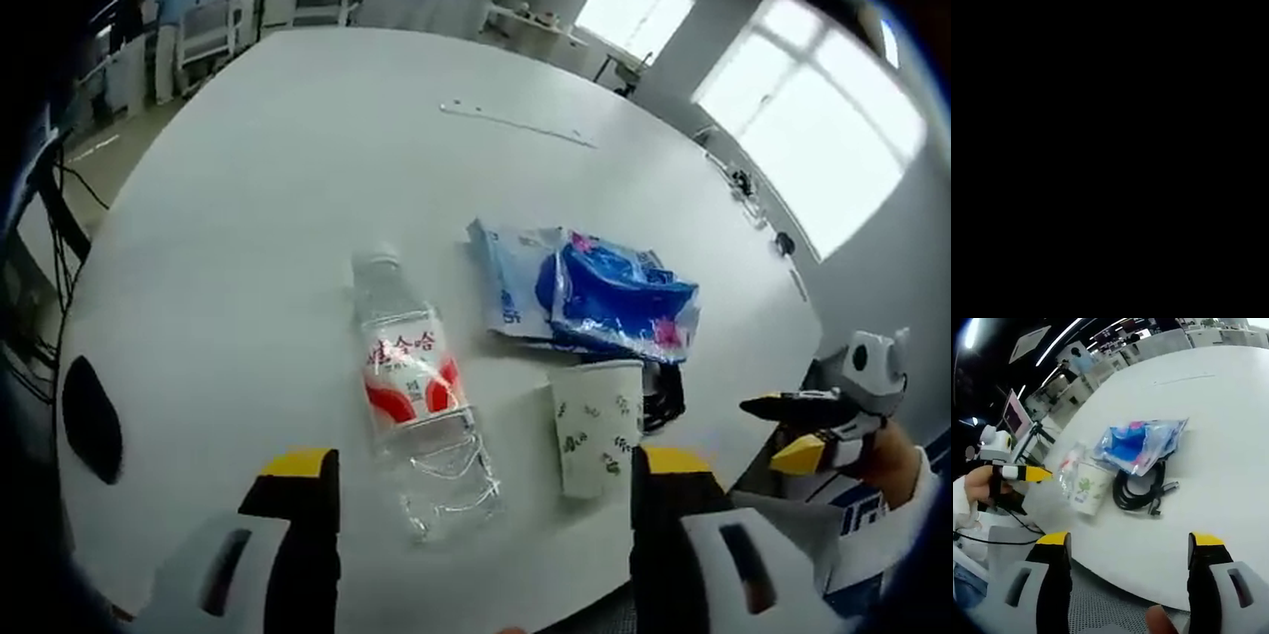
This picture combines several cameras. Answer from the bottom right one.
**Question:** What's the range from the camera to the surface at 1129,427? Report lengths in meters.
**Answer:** Roughly 0.286 m.

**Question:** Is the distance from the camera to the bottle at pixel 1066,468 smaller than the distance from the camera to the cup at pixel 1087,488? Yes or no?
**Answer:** No.

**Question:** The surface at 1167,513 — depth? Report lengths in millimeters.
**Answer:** Roughly 180 mm.

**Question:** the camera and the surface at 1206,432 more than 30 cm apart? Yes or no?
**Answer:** No.

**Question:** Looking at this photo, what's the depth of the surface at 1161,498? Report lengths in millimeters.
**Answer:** Roughly 197 mm.

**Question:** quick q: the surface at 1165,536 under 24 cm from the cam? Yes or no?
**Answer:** Yes.

